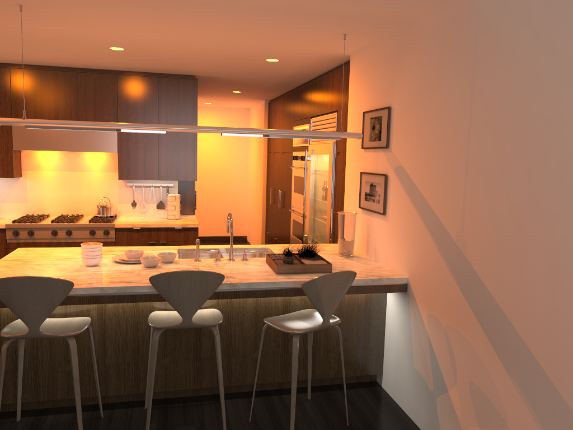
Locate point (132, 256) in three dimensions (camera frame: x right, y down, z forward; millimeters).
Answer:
(-1099, 297, 3538)

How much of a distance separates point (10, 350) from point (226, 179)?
6.88m

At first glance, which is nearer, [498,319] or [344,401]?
[498,319]

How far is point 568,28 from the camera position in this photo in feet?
6.52

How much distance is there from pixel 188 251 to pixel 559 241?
112 inches

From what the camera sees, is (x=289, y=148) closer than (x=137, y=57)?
No

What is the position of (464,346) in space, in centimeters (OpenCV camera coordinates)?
(96, 71, 268)

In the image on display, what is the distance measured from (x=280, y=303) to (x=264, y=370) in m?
0.49

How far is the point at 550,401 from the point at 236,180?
814cm

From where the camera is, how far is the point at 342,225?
3901 millimetres

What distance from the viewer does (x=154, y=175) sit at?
574cm

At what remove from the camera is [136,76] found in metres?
5.56

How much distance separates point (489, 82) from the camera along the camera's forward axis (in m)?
2.47

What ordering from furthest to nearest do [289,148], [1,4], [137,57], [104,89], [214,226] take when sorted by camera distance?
[214,226]
[289,148]
[104,89]
[137,57]
[1,4]

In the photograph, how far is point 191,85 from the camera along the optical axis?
571cm

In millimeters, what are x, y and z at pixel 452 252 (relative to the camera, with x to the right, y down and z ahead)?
(936, 212, 2791)

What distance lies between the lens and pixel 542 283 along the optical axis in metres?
2.12

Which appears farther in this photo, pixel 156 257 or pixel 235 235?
pixel 235 235

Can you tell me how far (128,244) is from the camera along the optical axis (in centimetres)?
543

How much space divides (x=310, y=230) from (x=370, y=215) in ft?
6.02

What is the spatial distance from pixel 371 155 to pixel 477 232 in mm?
1493

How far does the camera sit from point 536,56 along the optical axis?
2155mm

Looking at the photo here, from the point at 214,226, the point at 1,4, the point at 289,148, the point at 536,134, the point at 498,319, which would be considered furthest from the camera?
the point at 214,226
